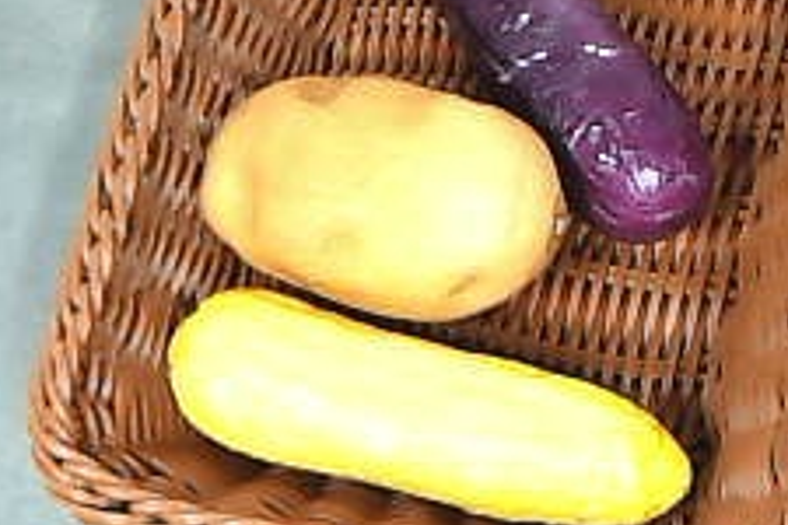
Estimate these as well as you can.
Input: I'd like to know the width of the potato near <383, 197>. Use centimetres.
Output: 5.5 centimetres
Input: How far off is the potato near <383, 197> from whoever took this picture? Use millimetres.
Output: 375 millimetres
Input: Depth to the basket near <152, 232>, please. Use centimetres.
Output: 40.2 centimetres
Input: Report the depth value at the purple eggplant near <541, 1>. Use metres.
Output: 0.396 metres
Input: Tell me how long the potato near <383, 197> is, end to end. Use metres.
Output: 0.091 metres
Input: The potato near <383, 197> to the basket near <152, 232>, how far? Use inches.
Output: 2.5 inches
